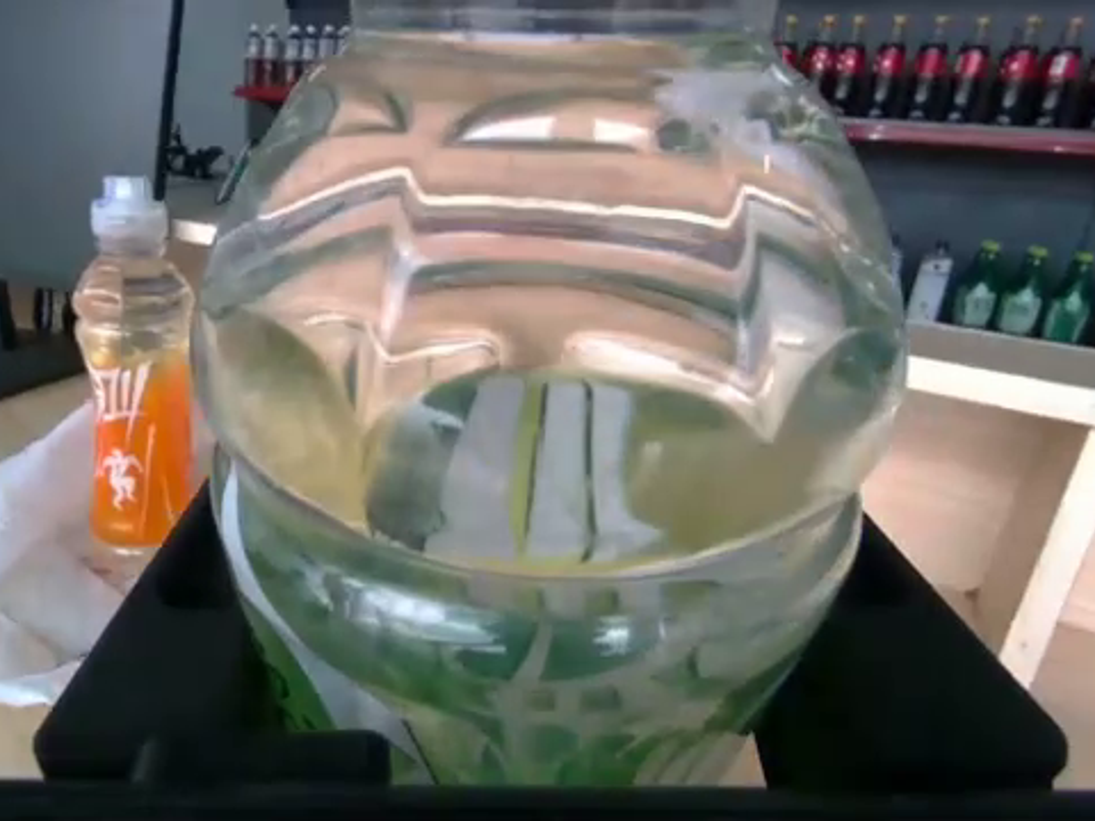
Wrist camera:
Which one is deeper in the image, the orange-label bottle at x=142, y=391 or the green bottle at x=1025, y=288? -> the green bottle
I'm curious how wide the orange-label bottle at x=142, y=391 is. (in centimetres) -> approximately 5.5 cm
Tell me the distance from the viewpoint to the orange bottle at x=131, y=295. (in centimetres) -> approximately 41.6 cm
